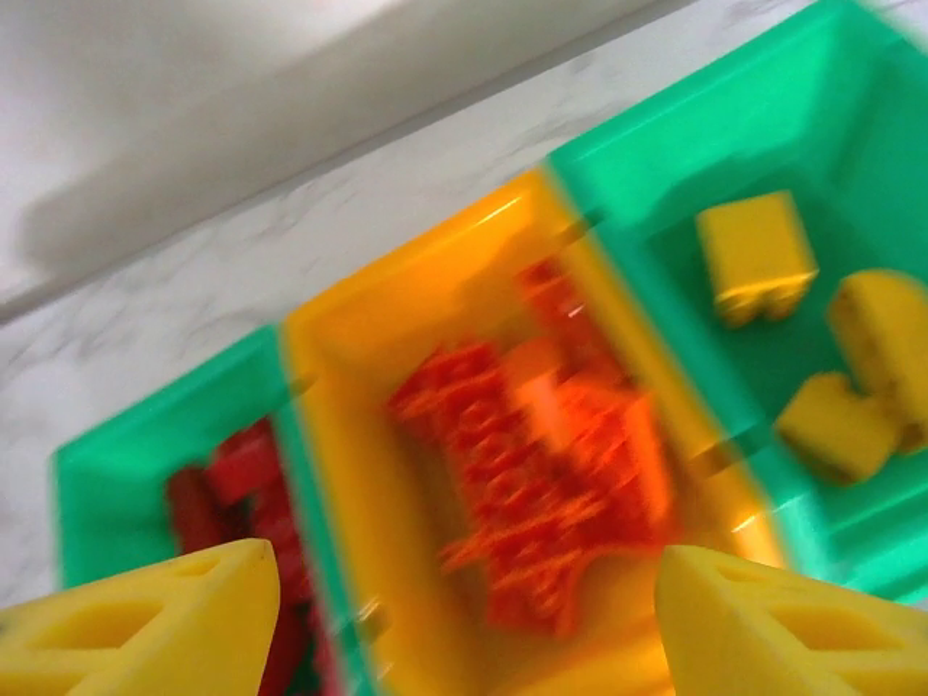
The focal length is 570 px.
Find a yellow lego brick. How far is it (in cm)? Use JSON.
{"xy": [756, 245], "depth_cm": 22.1}
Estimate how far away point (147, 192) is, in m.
0.375
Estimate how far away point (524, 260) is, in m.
0.240
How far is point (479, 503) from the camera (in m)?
0.214
